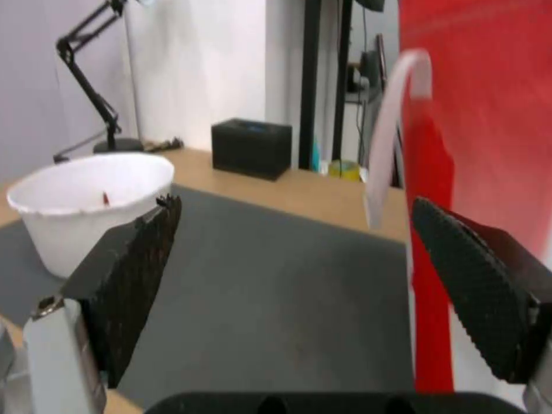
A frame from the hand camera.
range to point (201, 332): 371 millimetres
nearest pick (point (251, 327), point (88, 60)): point (251, 327)
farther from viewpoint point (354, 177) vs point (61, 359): point (354, 177)
